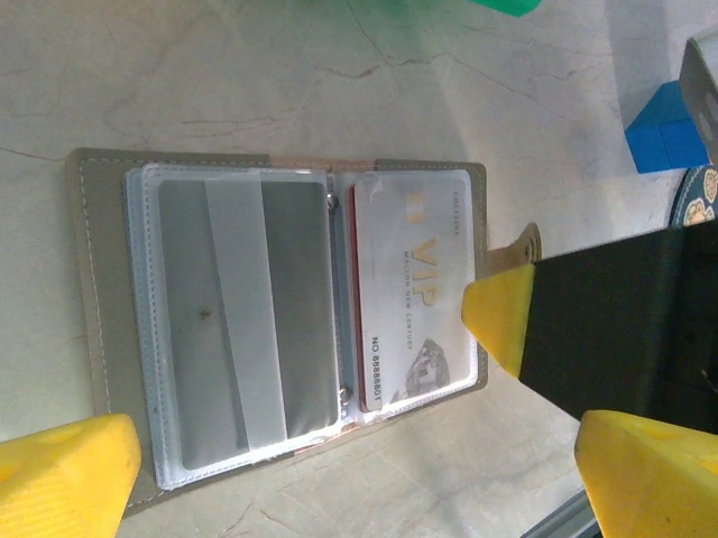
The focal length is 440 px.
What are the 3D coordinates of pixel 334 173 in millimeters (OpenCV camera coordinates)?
(-6, -35, 161)

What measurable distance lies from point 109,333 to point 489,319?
116mm

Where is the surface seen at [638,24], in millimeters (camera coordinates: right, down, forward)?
(183, -158, 279)

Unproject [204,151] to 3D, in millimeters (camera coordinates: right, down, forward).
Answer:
(-47, -38, 140)

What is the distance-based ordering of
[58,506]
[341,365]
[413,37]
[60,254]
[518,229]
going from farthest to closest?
[518,229], [413,37], [341,365], [60,254], [58,506]

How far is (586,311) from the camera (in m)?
0.119

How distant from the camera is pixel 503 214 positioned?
0.216 metres

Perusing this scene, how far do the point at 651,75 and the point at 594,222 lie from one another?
11.9 cm

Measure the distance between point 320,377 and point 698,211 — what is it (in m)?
0.336

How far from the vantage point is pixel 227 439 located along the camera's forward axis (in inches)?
5.44

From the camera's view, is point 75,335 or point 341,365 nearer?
point 75,335

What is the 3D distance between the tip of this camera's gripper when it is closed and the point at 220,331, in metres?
0.062

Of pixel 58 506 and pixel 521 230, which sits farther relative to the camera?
pixel 521 230

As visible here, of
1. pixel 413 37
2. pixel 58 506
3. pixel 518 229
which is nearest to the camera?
pixel 58 506

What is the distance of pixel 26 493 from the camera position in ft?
0.207

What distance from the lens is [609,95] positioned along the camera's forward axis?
0.866ft

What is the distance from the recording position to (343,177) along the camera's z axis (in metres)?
0.160

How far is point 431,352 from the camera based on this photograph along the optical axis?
0.181 metres

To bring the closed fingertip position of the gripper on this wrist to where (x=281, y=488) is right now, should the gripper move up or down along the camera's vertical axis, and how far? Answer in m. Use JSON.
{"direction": "down", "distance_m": 0.044}

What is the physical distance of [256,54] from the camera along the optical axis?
0.483 ft

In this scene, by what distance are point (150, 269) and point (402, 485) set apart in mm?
138

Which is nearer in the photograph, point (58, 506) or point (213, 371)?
point (58, 506)

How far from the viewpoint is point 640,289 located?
0.111 metres

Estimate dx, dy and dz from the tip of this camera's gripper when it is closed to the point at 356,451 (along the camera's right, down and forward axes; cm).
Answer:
(0.1, 3.7, 8.3)

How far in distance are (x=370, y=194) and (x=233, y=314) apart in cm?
6.5

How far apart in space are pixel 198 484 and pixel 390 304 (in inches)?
3.56

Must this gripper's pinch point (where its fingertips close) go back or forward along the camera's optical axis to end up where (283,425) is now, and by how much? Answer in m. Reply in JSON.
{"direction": "forward", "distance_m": 0.055}
